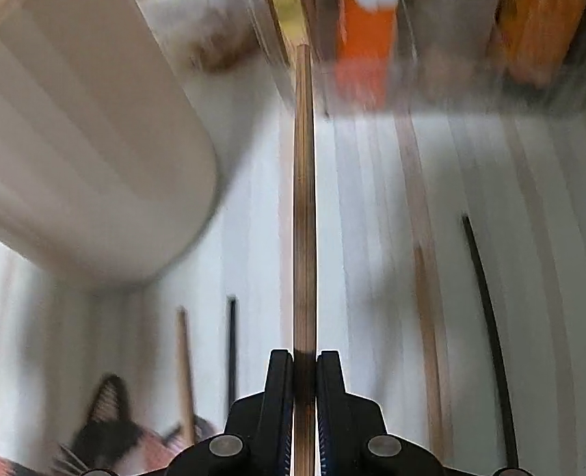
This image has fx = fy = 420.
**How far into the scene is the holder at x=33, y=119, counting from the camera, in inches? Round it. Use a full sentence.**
The z-distance from the camera to the holder at x=33, y=119 is 5 in.

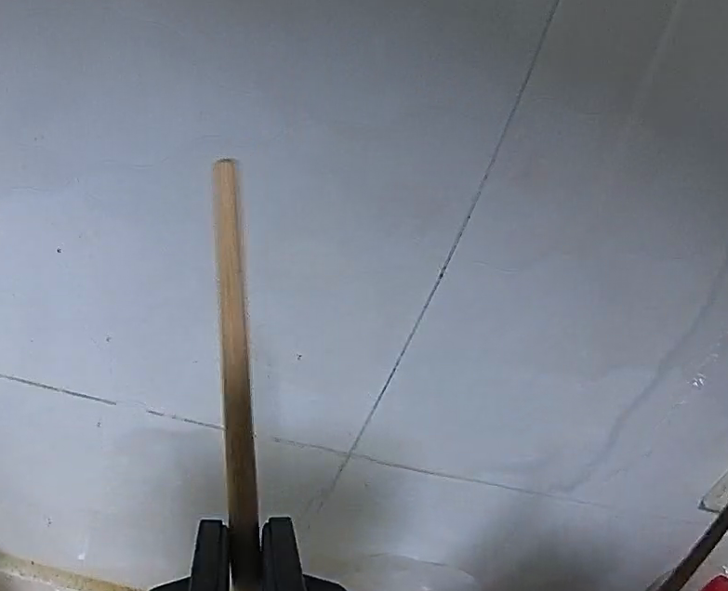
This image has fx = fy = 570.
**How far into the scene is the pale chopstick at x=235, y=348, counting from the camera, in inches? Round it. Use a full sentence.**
The z-distance from the camera to the pale chopstick at x=235, y=348 is 5 in.

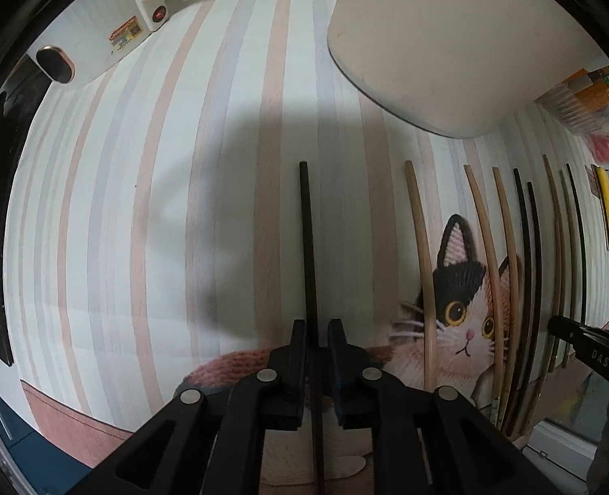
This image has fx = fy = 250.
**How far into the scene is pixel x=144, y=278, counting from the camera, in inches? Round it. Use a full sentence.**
The z-distance from the camera to pixel x=144, y=278 is 5 in.

